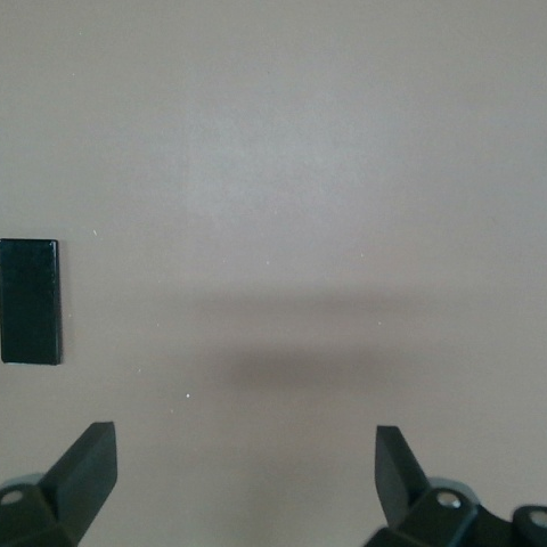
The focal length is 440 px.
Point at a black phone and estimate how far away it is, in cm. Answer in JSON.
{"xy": [30, 307], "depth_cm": 54.2}
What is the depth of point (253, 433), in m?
0.56
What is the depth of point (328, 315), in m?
0.54
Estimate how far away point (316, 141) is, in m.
0.52
